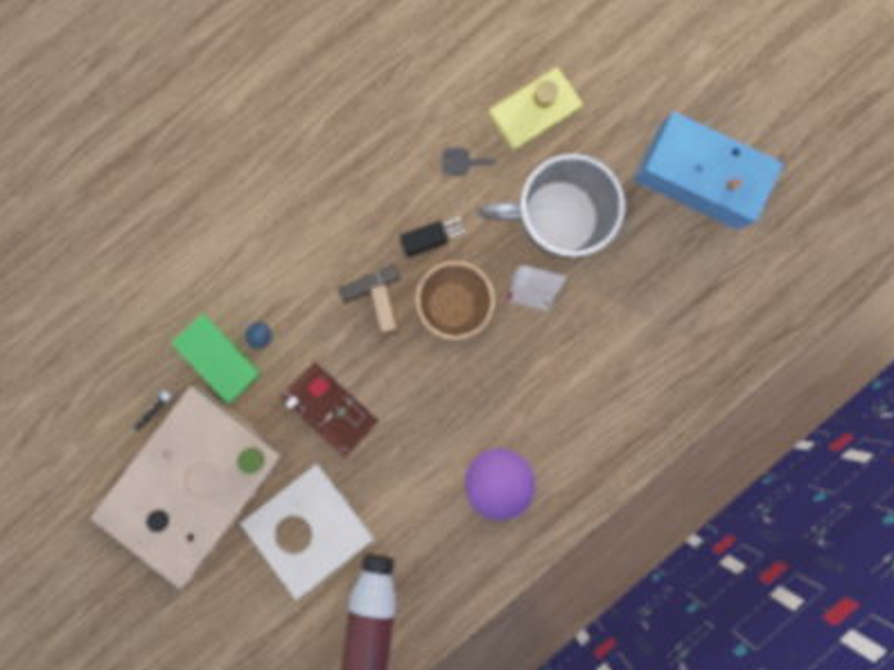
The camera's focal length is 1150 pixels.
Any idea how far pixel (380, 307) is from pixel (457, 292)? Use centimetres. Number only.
13.1
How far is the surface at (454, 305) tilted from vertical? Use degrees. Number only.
90
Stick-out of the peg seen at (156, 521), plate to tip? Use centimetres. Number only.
0.7
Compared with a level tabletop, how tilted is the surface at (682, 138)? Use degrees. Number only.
0
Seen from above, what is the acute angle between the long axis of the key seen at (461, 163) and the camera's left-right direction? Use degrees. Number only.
2
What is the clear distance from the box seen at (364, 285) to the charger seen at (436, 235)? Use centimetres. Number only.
1.4
